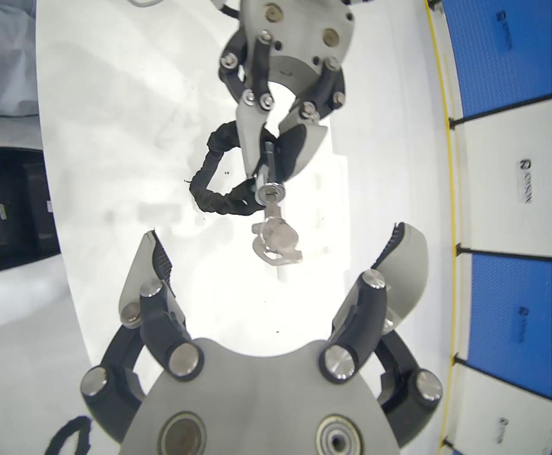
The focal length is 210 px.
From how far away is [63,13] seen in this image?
29.1 cm

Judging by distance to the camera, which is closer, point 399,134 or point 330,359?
point 330,359

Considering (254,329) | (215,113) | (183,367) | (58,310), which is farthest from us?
(58,310)

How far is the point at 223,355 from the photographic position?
6.0 cm

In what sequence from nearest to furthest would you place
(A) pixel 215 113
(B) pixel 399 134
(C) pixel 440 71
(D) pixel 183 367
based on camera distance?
(D) pixel 183 367, (A) pixel 215 113, (B) pixel 399 134, (C) pixel 440 71

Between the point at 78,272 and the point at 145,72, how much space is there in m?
0.37

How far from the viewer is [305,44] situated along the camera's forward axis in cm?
13.4

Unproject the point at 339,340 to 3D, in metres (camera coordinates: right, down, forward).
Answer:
(0.023, 0.041, 0.066)

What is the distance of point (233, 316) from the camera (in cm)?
44.9

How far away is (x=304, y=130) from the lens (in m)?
0.15

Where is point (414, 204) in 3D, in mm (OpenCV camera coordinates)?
(1356, -101, 1884)

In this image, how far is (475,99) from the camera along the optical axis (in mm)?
2088

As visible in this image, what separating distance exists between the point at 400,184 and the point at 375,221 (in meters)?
0.48

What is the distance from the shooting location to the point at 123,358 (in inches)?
2.67

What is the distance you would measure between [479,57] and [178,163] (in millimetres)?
3293

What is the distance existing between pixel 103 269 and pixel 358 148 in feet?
5.21

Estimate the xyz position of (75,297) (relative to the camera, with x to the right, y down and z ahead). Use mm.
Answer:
(-321, 137, 317)

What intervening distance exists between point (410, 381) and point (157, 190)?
0.42 metres

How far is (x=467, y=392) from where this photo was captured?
7.840 ft

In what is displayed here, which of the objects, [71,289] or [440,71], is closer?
[71,289]

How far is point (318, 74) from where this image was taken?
14.4 centimetres

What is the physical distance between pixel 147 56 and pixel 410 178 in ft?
6.96

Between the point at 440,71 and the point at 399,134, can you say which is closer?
the point at 399,134
